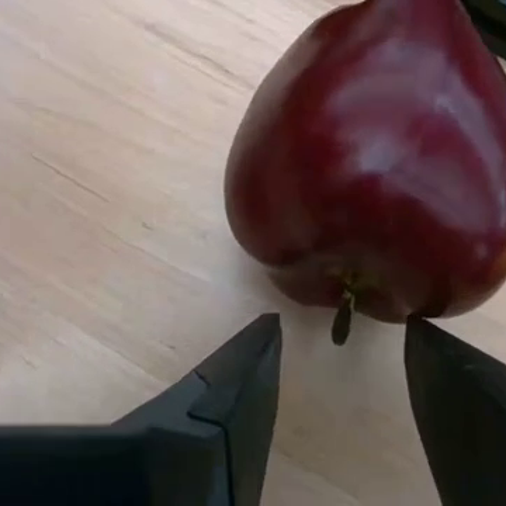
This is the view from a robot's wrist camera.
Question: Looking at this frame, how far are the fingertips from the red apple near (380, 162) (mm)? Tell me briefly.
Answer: The straight-line distance between the gripper tips and the red apple near (380, 162) is 44 millimeters.

